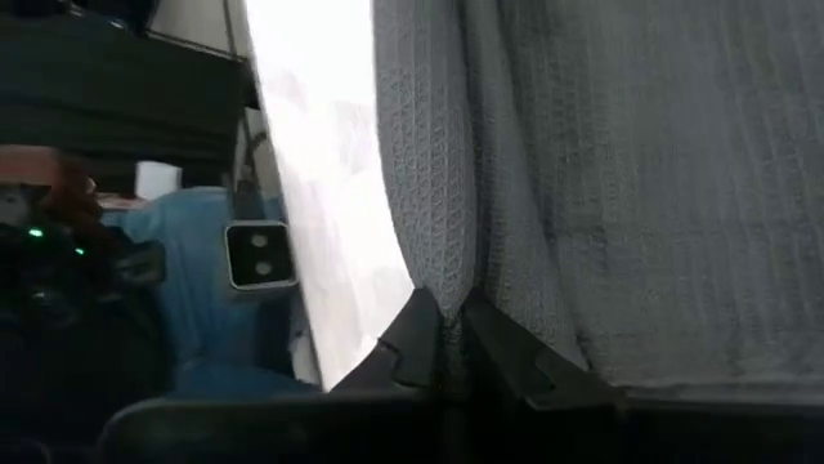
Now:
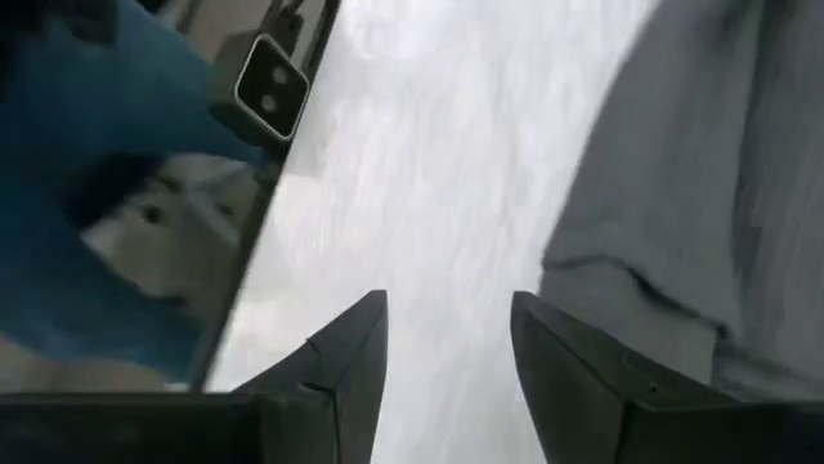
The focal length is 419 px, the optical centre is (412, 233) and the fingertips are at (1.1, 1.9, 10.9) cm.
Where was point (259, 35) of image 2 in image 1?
[226, 226]
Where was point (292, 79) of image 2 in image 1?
[271, 233]
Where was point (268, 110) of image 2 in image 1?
[266, 273]
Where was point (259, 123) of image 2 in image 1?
[268, 288]
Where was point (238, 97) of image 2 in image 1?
[239, 285]
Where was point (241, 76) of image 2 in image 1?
[230, 268]
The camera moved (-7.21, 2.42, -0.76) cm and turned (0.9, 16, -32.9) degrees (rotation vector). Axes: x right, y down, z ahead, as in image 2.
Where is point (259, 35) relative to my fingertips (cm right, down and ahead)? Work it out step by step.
Same point in image 1: (226, 226)
Lens distortion: small
Corrected for the turn = (226, 226) rotated by (-0.9, -16, 32.9) degrees = (110, 77)
Disparity in x = 110 - 259 = -149 px
Pixels from centre = 110 - 412 = -302 px
Depth = (focal length × move right - pixels from centre × move ahead) / disparity = (419 × (-7.21) - (-302) × (-0.76)) / (-149) = (-3020.99 - 229.52) / (-149) = -3250.51 / (-149) = 21.8 cm
Right of the camera = (x - centre x) × depth / focal length = (259 - 412) × 21.8 / 419 = -8.0 cm
Down from the camera = (y - centre y) × depth / focal length = (35 - 233) × 21.8 / 419 = -10.3 cm
Offset = (right, down, depth) - fingertips = (-8.0, -10.3, 21.8) - (1.1, 1.9, 10.9) = (-9.1, -12.2, 10.9) cm
Would closing now pinch that exact spot? no
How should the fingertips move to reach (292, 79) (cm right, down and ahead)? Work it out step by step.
Same point in image 1: (271, 233)
Lens distortion: small
Corrected for the turn = (271, 233) rotated by (-0.9, -16, 32.9) degrees = (156, 116)
Disparity in x = 156 - 292 = -136 px
Pixels from centre = 156 - 412 = -256 px
Depth = (focal length × move right - pixels from centre × move ahead) / disparity = (419 × (-7.21) - (-256) × (-0.76)) / (-136) = (-3020.99 - 194.56) / (-136) = -3215.55 / (-136) = 23.6 cm
Right of the camera = (x - centre x) × depth / focal length = (292 - 412) × 23.6 / 419 = -6.8 cm
Down from the camera = (y - centre y) × depth / focal length = (79 - 233) × 23.6 / 419 = -8.7 cm
Offset = (right, down, depth) - fingertips = (-6.8, -8.7, 23.6) - (1.1, 1.9, 10.9) = (-7.9, -10.6, 12.7) cm
Would closing now pinch that exact spot? no
